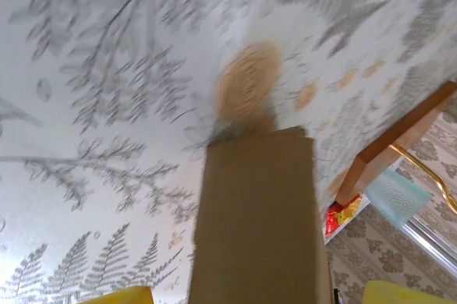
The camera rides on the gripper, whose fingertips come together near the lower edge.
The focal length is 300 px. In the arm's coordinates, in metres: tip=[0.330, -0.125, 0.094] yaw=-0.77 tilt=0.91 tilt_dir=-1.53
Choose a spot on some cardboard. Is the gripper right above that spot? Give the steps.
Cardboard: at (257, 257)
Going straight down, the gripper lands at: (127, 157)
Offset right in the image ≈ 0.014 m
Offset up in the image ≈ -0.020 m
Image right, in the arm's axes = (cos(yaw), sin(yaw)) = (cos(-0.77), sin(-0.77)) = (0.718, -0.696)
Image up, in the arm's axes = (-sin(yaw), cos(yaw)) = (0.696, 0.718)
Move = offset right × image right + offset up × image up = 0.014 × (0.718, -0.696) + (-0.020) × (0.696, 0.718) = (-0.004, -0.024) m
Target = tip + move = (0.330, -0.125) + (-0.004, -0.024) = (0.326, -0.149) m
Length of the move = √((-0.004)² + (-0.024)²) = 0.024 m
Lined up (within 0.02 m)? 0.024 ≥ 0.02, so no
